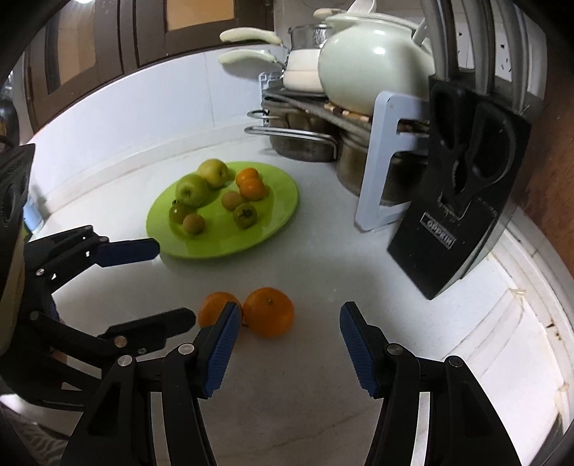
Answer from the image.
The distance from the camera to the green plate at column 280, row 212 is 10.6in.
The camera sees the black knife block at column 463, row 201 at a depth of 5.4in.
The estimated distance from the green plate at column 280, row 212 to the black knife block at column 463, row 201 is 8.0in.
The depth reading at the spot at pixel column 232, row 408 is 5.4in.
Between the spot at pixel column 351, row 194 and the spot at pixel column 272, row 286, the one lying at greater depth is the spot at pixel column 351, row 194.
